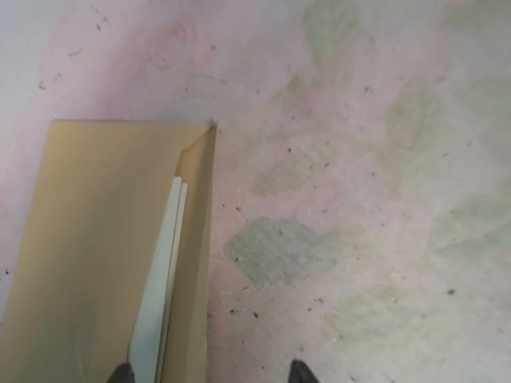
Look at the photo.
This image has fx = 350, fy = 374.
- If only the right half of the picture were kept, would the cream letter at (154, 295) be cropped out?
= yes
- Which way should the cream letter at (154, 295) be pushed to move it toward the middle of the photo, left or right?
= right
